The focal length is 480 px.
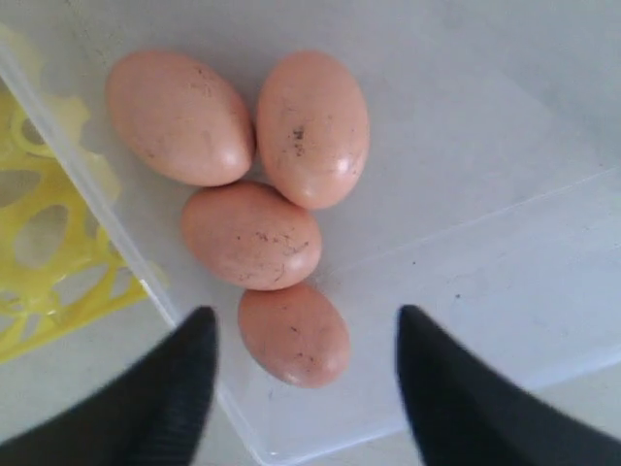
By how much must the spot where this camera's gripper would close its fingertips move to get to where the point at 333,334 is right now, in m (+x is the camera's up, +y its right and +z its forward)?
(-0.019, 0.011, 0.083)

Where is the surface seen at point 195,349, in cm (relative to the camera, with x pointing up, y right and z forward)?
(-2.8, -2.3, 9.9)

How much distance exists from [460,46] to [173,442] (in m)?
0.176

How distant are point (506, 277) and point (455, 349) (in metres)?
0.155

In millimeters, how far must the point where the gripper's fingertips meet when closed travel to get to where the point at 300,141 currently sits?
70

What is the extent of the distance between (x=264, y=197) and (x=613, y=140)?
0.155 m

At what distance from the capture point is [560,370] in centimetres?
26.1

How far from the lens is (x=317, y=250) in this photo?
19.3 cm

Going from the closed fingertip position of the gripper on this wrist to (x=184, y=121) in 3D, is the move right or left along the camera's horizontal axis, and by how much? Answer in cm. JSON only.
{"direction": "left", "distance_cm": 4.2}

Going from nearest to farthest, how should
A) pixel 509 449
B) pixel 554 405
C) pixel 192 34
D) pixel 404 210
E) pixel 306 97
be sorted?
pixel 509 449 < pixel 306 97 < pixel 192 34 < pixel 404 210 < pixel 554 405

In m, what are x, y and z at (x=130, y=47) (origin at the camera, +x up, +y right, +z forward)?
(0.066, -0.071, 0.191)

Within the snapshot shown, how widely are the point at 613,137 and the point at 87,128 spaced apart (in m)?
0.225

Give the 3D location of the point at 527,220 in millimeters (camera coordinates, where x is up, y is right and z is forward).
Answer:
(-3, 102, 225)

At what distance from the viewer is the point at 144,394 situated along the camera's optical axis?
0.079 m

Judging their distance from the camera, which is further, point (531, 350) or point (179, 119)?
point (531, 350)

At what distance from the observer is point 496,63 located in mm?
198

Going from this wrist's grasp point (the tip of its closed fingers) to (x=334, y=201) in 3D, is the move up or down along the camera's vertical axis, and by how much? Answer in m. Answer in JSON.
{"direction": "up", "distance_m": 0.037}

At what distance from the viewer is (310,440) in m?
0.273

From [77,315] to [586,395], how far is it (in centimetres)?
27.1

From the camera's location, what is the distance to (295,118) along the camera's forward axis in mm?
161

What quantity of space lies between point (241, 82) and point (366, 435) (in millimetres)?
205

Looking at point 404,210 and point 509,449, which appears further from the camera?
point 404,210

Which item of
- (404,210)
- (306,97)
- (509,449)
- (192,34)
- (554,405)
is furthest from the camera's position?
(554,405)

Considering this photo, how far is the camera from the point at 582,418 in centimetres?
27.5

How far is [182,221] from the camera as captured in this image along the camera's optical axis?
0.191m

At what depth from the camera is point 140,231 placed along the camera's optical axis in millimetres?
219

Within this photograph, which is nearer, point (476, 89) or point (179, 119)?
point (179, 119)
